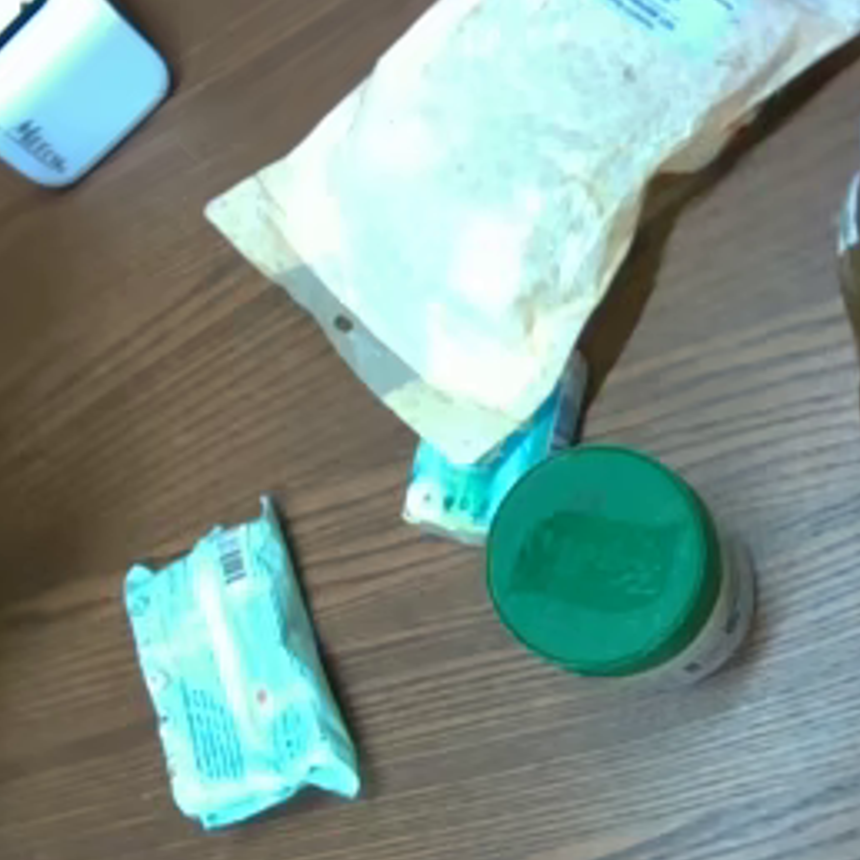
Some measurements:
Taking depth into account, the white scanner at (51, 78) and the packet at (228, 655) are 279mm apart.
The width across the packet at (228, 655) works out to 70mm.
Looking through the camera, the packet at (228, 655) is about 427mm away.
